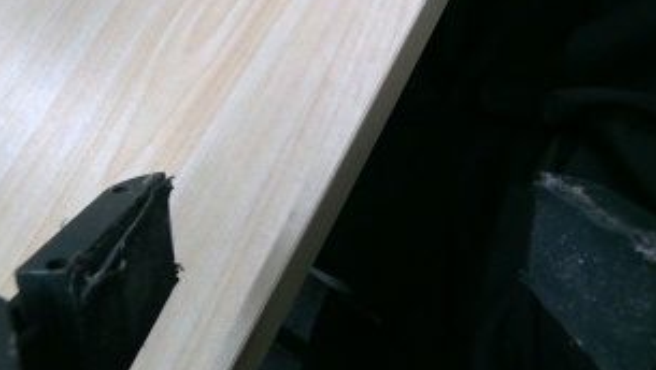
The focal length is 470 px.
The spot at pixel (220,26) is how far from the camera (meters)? about 0.145 meters
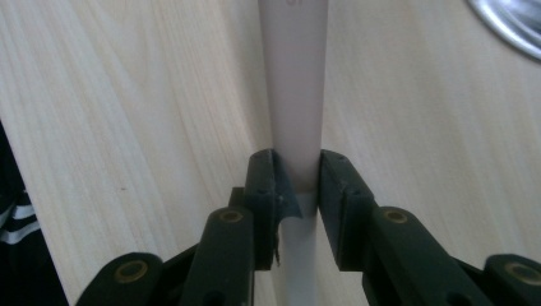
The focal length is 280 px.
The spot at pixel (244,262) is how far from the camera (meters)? about 0.056 meters
